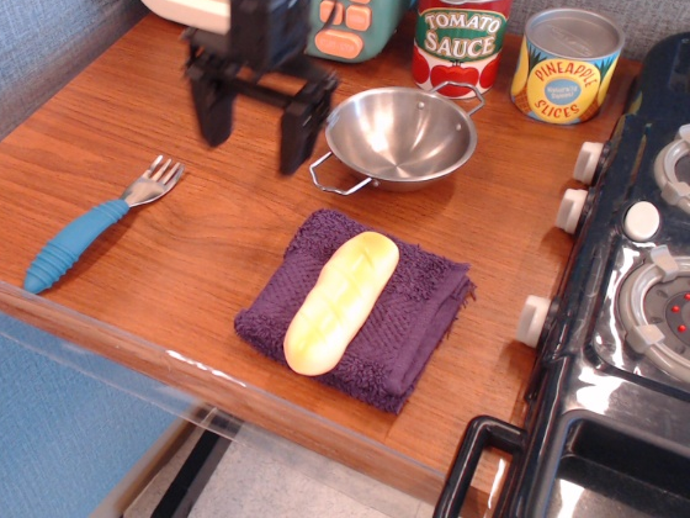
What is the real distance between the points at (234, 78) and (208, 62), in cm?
1.8
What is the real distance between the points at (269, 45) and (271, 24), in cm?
1.2
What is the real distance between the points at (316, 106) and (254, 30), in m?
0.053
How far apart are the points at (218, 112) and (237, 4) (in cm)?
7.9
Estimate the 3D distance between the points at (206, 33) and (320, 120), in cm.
8.7
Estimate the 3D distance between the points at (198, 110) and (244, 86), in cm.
3.4
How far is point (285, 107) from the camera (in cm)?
41.5
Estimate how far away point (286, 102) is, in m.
0.425
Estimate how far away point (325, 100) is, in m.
0.413
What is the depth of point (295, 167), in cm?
43.8
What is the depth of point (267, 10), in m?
0.389
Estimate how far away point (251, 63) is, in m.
0.413
